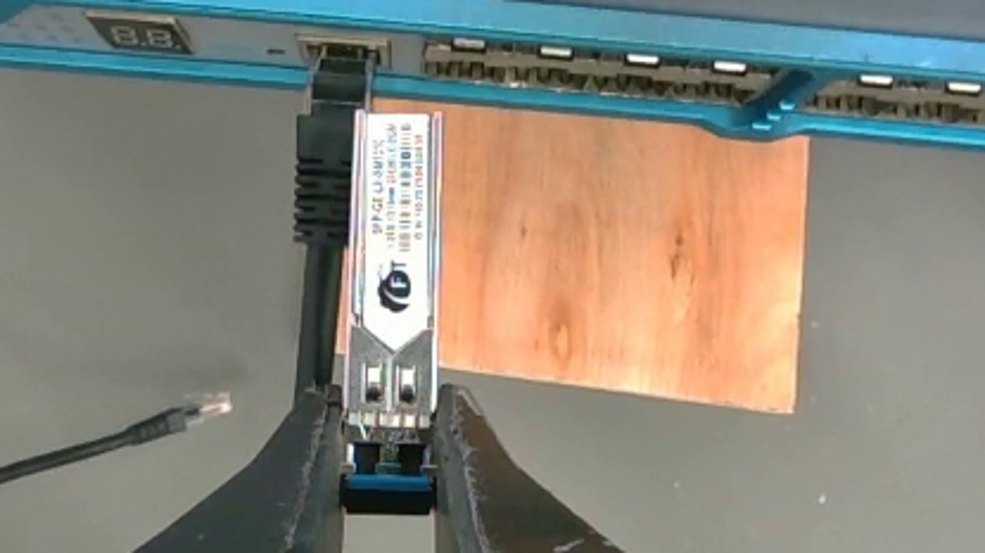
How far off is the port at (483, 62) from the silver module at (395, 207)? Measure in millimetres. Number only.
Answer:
38
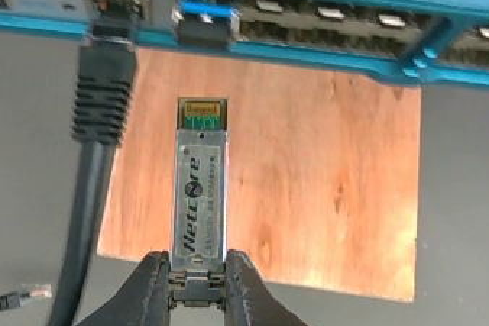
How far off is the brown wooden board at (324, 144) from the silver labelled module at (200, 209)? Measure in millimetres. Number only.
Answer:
293
